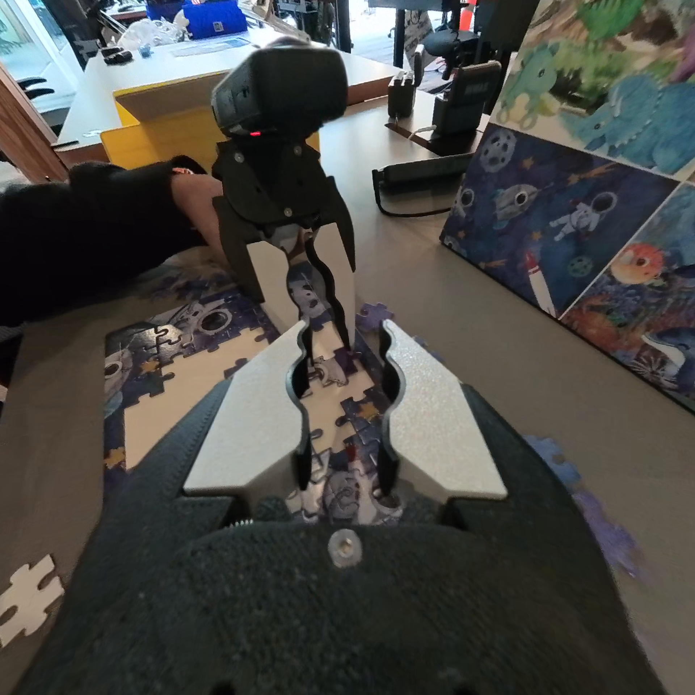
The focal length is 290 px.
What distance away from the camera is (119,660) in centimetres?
3.9

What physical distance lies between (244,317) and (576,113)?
0.31m

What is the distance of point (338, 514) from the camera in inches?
7.03

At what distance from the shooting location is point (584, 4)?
0.631 ft

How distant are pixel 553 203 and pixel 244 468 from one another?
28.9 cm

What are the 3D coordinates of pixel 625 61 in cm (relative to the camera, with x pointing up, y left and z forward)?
(18.0, -17.5, 18.4)

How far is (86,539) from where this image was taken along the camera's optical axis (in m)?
0.18

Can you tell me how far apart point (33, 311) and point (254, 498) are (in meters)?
0.38

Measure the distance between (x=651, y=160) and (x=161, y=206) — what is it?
0.37m

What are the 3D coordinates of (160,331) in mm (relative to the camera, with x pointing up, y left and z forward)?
(15, 181, 282)

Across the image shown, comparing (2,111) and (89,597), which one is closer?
(89,597)

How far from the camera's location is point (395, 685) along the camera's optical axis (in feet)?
0.12

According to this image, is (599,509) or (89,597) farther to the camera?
(599,509)

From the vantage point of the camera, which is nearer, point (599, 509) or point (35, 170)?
point (599, 509)

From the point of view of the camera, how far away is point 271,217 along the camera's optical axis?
19.9 centimetres

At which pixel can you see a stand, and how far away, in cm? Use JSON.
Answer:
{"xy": [475, 90], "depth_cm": 44.9}

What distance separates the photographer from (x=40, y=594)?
16.6 centimetres

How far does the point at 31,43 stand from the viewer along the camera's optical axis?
11.699 feet
